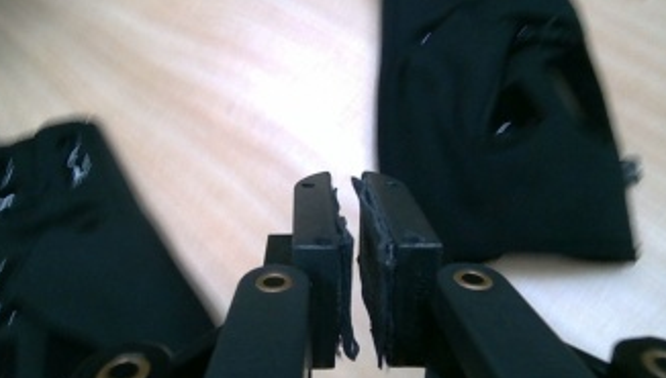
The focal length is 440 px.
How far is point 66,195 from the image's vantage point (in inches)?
7.42

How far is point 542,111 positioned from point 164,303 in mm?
170

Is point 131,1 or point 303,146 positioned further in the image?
point 131,1

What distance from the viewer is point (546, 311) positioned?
6.80 inches

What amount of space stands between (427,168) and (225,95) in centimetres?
10.9

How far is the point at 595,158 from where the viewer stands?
0.590 ft

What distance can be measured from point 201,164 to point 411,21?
0.13 meters

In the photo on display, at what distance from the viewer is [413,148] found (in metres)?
0.19

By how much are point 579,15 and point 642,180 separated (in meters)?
0.09

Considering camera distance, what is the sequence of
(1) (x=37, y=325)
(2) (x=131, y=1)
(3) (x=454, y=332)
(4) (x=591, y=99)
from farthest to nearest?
(2) (x=131, y=1) > (4) (x=591, y=99) > (1) (x=37, y=325) > (3) (x=454, y=332)

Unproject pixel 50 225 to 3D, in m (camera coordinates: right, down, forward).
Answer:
(-0.122, 0.016, 0.183)

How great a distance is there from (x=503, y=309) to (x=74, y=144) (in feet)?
0.67

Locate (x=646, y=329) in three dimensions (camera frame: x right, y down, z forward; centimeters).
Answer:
(11.4, 5.1, 16.9)

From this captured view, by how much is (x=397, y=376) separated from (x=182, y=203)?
116 mm

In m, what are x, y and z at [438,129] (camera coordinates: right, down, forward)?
(0.045, -0.026, 0.193)

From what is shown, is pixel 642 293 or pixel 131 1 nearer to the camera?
pixel 642 293

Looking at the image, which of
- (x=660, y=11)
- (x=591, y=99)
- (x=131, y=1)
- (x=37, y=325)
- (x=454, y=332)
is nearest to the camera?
(x=454, y=332)

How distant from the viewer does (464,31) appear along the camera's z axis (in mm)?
214

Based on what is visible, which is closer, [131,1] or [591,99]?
[591,99]

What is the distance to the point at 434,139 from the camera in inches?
7.55

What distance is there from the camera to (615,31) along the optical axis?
226 millimetres

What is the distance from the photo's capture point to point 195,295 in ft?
0.57

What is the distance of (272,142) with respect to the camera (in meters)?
0.21
